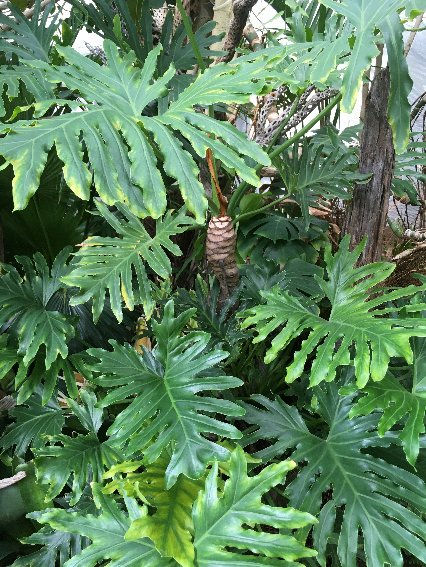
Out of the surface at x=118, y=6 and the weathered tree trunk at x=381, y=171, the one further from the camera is the surface at x=118, y=6.
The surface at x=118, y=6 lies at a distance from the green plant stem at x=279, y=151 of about 0.9 m.
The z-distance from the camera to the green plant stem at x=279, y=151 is 1.6 m.
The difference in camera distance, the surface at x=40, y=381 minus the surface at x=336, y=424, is 0.2 m.
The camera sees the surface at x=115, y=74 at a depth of 1.5 m.
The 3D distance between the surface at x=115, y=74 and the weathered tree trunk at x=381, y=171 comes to 0.9 m.
